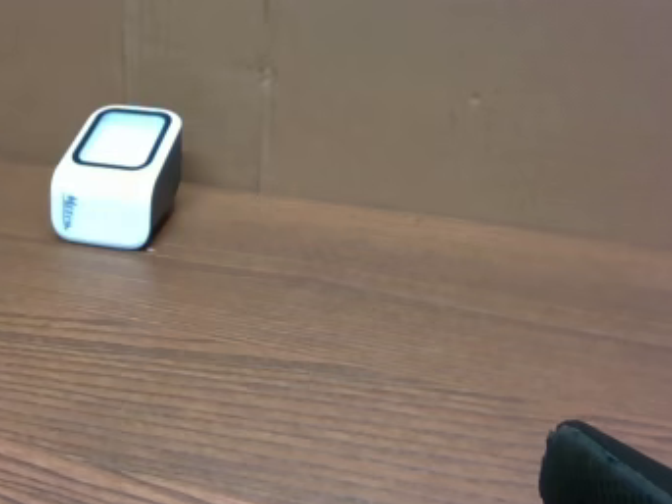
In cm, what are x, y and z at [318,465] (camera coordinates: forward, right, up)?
(33.8, -1.0, -11.0)

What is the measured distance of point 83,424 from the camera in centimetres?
33.9

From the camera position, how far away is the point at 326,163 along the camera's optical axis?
624 millimetres

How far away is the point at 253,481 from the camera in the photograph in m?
0.323

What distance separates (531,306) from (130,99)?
1.390 feet

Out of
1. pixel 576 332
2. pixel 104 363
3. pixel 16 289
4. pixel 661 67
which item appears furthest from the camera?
pixel 661 67

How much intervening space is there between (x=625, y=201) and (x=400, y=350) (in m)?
0.288

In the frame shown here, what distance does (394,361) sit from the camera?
423 mm

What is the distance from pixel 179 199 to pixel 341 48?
21.1 centimetres

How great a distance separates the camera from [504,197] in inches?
24.13

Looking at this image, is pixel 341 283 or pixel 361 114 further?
pixel 361 114

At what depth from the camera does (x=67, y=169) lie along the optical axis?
1.626 ft

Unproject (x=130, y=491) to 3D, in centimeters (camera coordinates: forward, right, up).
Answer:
(30.7, -10.1, -11.8)

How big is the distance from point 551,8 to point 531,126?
9.8 cm

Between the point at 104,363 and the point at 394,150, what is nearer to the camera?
the point at 104,363

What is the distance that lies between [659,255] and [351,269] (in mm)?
275

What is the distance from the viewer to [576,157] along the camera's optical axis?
58.6 cm

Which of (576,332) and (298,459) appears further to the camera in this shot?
(576,332)

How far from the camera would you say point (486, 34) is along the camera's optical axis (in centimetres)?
55.0

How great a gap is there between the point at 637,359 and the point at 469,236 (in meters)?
0.184

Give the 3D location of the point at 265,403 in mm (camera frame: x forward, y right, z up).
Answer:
(374, -42, -88)

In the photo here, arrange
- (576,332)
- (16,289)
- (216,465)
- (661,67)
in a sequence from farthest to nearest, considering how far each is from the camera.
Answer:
(661,67) > (576,332) > (16,289) > (216,465)

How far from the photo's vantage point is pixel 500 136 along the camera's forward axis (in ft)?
1.927
